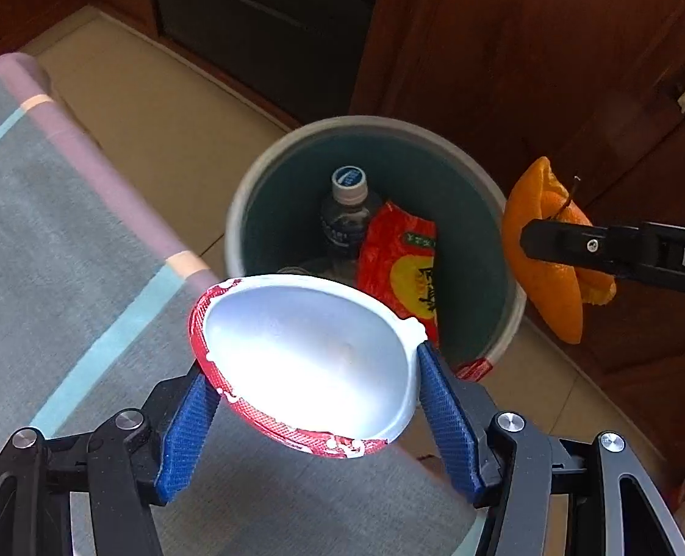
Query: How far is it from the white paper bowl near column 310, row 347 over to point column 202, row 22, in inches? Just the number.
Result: 31.7
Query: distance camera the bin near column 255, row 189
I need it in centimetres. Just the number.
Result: 26.7
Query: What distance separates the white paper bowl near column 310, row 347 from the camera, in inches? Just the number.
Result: 4.6
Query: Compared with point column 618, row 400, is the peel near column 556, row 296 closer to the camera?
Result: Yes
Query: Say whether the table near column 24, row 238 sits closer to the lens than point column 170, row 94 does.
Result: Yes
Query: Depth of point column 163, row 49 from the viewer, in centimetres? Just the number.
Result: 81.4
